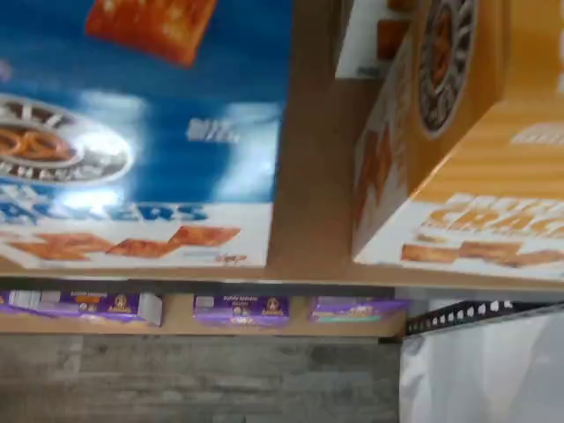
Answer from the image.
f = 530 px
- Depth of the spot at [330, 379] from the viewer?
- 1011mm
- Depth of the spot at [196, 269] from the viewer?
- 319mm
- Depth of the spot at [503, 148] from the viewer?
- 147mm
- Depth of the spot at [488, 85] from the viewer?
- 129mm
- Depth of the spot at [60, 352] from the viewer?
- 1002mm
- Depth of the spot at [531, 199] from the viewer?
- 187mm
